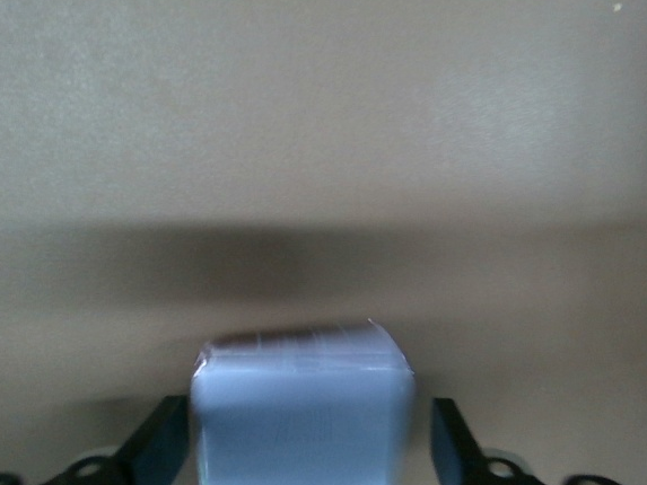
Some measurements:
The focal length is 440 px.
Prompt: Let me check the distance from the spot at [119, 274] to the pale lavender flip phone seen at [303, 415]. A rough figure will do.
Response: 8 cm

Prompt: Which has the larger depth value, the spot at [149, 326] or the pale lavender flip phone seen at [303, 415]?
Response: the spot at [149, 326]

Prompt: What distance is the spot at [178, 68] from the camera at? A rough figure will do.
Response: 15 cm

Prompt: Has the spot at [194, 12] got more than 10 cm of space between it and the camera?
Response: yes

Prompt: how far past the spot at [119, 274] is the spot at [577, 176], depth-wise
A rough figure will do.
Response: 6 cm

